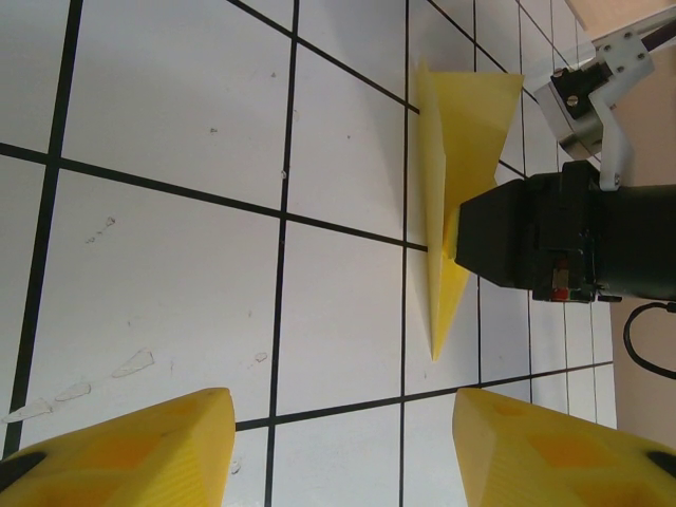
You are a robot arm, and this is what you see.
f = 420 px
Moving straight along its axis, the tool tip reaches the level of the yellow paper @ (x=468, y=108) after 24.2 centimetres.
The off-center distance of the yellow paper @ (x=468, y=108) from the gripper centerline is 9.1 centimetres to the right.
